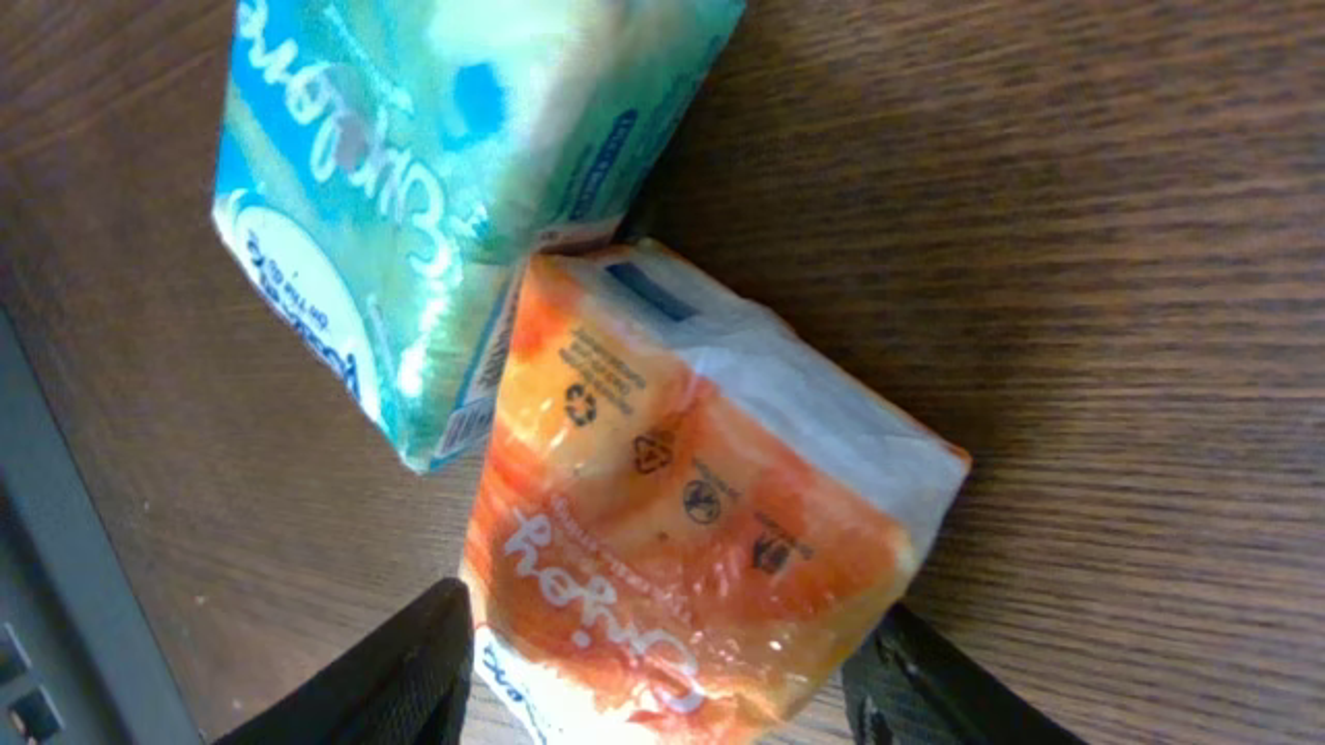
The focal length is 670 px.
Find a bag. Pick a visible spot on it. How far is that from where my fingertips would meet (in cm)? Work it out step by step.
Where the fingertips would meet: pixel (655, 616), depth ~ 9.5 cm
Bag: pixel (715, 493), depth ~ 6.9 cm
Ahead = object depth - fingertip depth = 6.9 - 9.5 = -2.6 cm
Right of the fingertips ~ 0.6 cm
Down from the fingertips ~ -2.2 cm
Distance = sqrt(ahead**2 + right**2 + down**2) = sqrt((-2.6)**2 + 0.6**2 + (-2.2)**2) = 3.5 cm
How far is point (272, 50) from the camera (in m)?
0.08
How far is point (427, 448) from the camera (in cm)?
9.8
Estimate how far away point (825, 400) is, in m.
0.07
